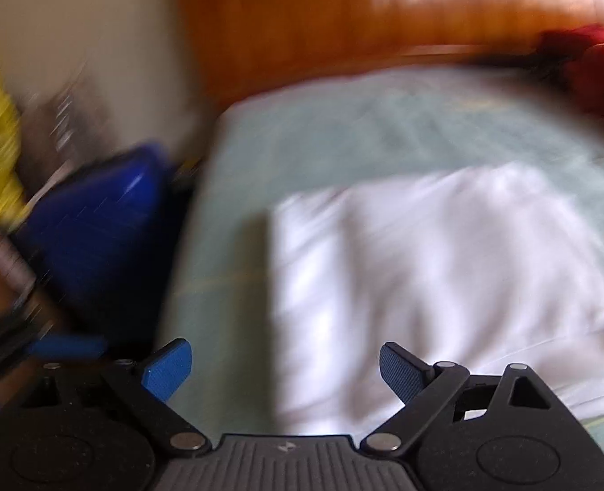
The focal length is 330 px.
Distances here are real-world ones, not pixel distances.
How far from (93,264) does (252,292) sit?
21.42 inches

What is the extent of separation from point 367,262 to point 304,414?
0.354 ft

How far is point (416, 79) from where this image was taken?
58.7cm

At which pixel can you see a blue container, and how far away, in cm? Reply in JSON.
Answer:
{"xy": [97, 229], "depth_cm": 57.3}

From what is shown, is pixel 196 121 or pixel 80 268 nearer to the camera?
pixel 80 268

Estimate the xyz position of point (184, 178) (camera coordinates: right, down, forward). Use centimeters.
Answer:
(-30.0, -17.6, 81.3)

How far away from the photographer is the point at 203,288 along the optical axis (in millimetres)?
257

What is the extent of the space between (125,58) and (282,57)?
46.7cm

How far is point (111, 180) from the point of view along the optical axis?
54.0cm

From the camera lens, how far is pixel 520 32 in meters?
0.645

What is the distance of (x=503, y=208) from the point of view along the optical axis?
0.738 ft

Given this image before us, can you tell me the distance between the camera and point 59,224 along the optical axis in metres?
0.546

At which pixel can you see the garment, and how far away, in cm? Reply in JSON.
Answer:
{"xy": [444, 282], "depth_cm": 19.0}

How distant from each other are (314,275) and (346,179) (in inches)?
5.65

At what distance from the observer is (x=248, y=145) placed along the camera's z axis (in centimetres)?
44.7

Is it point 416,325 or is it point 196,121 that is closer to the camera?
point 416,325

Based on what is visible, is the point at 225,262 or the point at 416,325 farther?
the point at 225,262

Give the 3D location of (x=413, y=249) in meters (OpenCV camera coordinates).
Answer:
(0.075, 0.002, 0.216)

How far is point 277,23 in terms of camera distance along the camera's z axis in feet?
2.157
